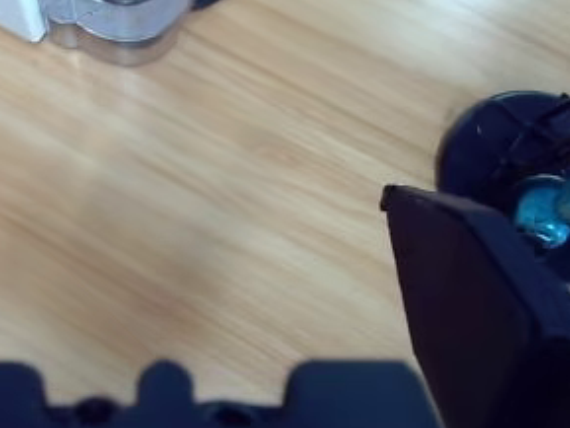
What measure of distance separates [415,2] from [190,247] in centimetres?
20.4

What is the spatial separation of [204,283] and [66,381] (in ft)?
0.28

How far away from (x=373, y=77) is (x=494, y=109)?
6.8cm

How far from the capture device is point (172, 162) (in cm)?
31.5

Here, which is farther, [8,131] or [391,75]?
[391,75]

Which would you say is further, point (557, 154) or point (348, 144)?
point (348, 144)

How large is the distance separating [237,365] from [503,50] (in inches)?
9.64

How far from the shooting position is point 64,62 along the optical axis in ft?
1.03

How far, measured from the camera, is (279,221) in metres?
0.32

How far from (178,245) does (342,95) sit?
0.13m

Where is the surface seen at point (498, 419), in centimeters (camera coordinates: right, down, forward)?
(2.9, 2.8, 8.6)

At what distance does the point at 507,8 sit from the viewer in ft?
1.28

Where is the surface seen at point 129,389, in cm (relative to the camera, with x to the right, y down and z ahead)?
(-7.6, 8.7, 27.9)

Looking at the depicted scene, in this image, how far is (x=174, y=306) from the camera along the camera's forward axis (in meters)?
0.29

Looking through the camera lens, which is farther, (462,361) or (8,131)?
(8,131)

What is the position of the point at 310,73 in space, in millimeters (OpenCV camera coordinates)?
(14, -80, 348)

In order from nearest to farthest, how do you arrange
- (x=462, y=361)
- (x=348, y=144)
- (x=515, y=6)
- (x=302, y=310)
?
(x=462, y=361), (x=302, y=310), (x=348, y=144), (x=515, y=6)

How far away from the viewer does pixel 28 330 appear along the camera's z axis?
27.4cm

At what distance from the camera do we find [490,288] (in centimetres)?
9.0

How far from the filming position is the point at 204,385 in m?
0.29

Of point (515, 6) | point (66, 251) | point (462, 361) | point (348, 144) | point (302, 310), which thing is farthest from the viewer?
point (515, 6)

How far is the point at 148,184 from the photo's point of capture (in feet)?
1.01

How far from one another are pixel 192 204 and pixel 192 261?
0.103 feet
